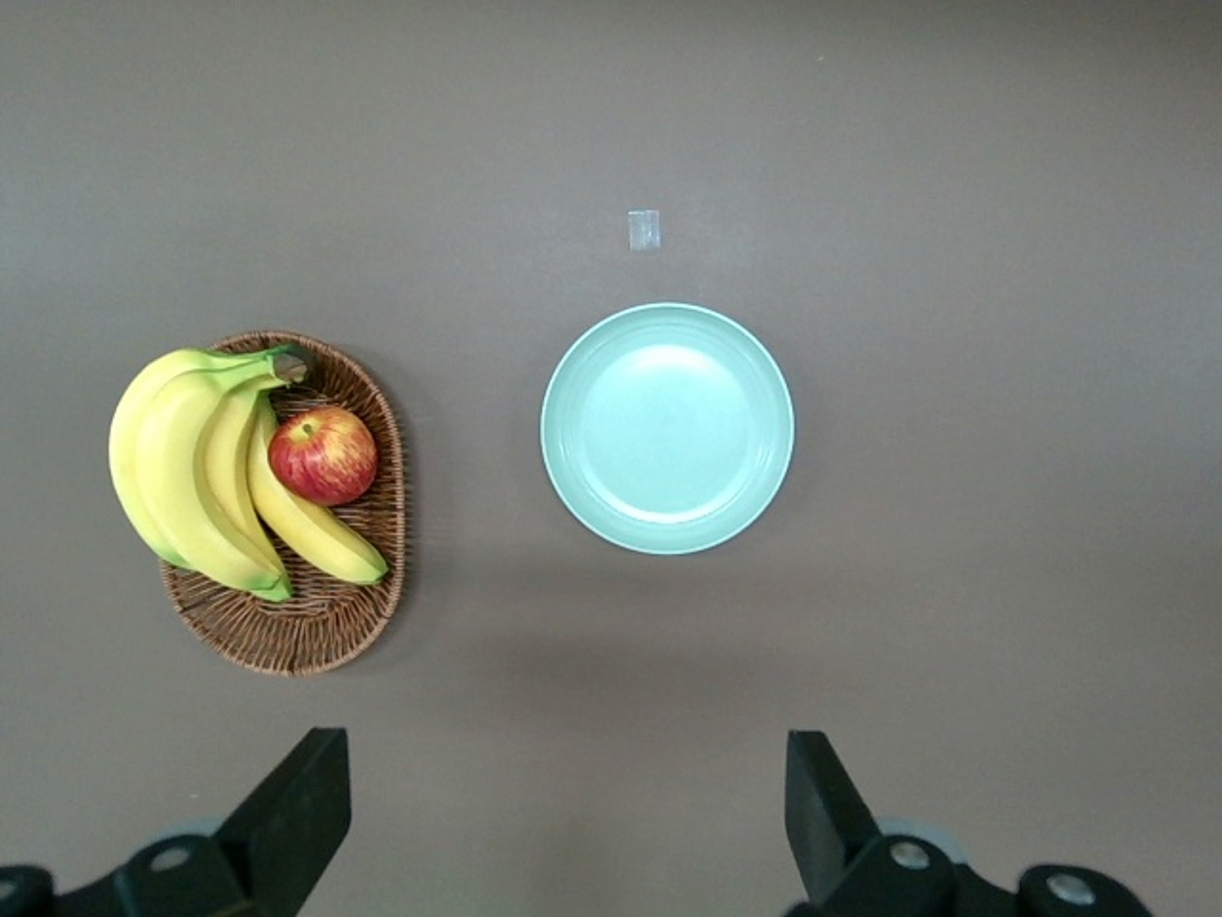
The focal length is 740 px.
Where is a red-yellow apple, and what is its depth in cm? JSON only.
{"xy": [319, 453], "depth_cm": 55.0}
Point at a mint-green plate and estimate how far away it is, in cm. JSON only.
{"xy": [669, 409], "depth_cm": 59.8}
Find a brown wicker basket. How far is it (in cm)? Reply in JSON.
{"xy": [316, 631], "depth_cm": 62.6}
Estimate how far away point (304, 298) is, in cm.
60.8
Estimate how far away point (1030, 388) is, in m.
0.590
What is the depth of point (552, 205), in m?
0.592
